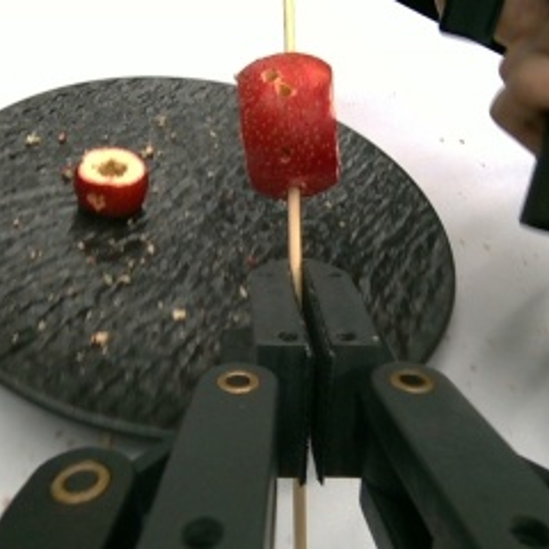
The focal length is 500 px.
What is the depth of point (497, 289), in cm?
22.9
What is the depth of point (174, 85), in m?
0.268
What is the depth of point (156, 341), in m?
0.163
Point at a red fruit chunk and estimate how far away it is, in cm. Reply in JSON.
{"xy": [289, 131], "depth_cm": 8.5}
